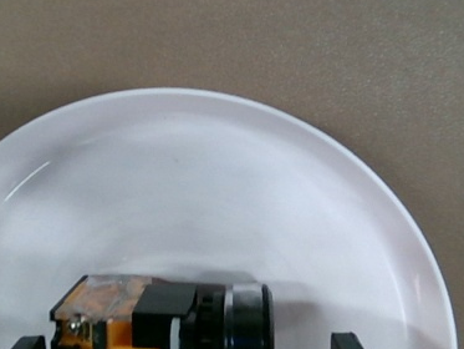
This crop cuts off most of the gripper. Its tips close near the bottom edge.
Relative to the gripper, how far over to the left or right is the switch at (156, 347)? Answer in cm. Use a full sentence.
In the left-right direction, the switch at (156, 347) is displaced from the claw by 0.8 cm to the left.
